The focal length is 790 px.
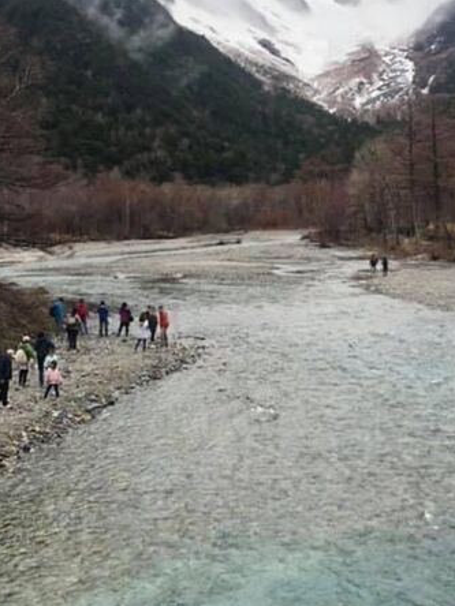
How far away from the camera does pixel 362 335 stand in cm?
3340

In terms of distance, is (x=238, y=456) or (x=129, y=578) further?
(x=238, y=456)

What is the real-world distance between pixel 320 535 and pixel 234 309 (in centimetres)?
3211

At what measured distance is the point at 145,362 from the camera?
29516 mm

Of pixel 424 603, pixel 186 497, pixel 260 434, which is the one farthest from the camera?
pixel 260 434

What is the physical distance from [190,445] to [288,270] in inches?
2105

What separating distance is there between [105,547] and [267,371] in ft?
46.6

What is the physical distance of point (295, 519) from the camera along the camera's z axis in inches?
555

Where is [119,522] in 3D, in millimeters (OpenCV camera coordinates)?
(-1890, 3871, 14418)

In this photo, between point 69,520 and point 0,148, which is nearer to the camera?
point 69,520

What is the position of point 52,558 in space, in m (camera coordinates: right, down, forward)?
(-2.75, 4.04, 12.99)

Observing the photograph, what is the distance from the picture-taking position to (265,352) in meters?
30.6

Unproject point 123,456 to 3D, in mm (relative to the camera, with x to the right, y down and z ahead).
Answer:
(-2332, 3473, 18393)

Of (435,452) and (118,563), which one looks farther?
(435,452)

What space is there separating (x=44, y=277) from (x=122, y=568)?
62.3 m

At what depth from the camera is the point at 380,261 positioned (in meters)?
74.4

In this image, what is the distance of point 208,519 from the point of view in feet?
47.0

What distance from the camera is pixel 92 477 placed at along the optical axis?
1693cm

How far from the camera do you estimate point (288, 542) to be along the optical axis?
13.1 meters

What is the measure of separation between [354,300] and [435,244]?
36078 mm

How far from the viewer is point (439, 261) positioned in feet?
230

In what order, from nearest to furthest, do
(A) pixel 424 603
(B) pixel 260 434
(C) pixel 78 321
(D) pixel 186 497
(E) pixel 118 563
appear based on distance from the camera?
(A) pixel 424 603 → (E) pixel 118 563 → (D) pixel 186 497 → (B) pixel 260 434 → (C) pixel 78 321

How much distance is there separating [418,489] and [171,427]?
751 centimetres
